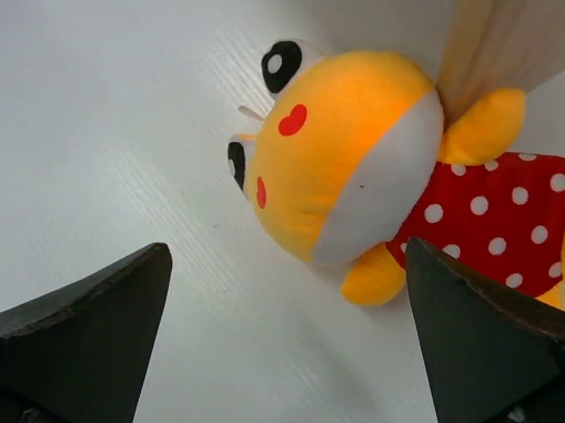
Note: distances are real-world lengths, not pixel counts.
Q1. How far is it from the point at <366, 2> over to the point at <151, 378>?
A1. Looks like 28.0 cm.

Q2. Tell me how far it is between the point at <236, 145> and the point at <131, 331>.
A2. Somewhere around 14.9 cm.

Q3. Would the point at <281, 255> be farther from the viewpoint than the point at <131, 331>?
A3. Yes

Q4. How much farther from the camera is the point at <193, 126> than the point at <394, 308>?
A4. My estimate is 4.4 cm.

Q5. what is distance of the point at <151, 378> to the camera
A5. It's about 28.9 cm away.

